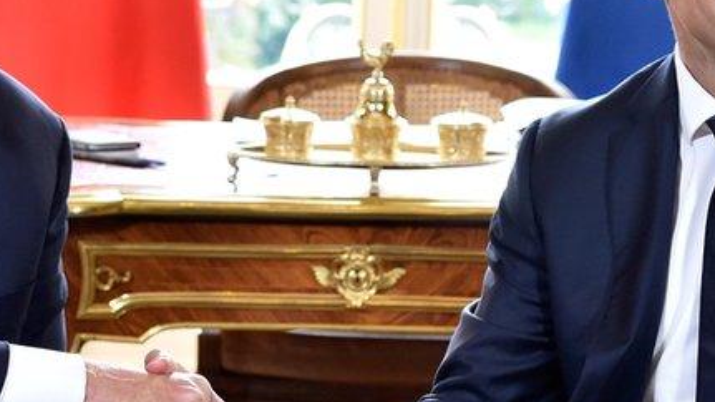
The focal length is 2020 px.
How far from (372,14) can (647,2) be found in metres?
0.92

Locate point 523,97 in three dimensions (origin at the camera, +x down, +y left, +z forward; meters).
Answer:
(-0.22, -0.35, 4.23)

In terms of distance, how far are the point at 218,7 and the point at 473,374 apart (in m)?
3.82

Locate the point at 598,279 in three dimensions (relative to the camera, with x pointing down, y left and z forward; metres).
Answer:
(0.09, -0.27, 2.28)

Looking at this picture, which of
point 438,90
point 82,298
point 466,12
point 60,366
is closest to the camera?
point 60,366

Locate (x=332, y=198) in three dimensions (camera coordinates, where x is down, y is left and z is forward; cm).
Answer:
(0, 4, 308)

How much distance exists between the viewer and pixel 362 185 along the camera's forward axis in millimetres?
3229

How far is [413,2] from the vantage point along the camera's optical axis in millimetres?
5955

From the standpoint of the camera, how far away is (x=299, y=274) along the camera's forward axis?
3102mm

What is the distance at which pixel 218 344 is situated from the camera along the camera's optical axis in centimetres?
370

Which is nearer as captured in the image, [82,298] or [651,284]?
[651,284]

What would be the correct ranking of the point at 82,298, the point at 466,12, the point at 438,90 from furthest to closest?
the point at 466,12
the point at 438,90
the point at 82,298

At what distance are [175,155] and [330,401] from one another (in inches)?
20.5

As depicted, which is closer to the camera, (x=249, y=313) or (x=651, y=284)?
(x=651, y=284)

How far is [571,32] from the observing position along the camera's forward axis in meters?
5.52

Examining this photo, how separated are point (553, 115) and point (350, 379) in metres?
1.28

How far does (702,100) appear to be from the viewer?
7.55ft

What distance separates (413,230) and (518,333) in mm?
756

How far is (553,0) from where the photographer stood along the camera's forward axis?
5.99m

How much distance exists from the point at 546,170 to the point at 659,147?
135 mm

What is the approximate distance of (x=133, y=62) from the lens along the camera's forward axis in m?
5.61

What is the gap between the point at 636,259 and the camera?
226cm

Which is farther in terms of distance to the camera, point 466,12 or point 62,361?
point 466,12
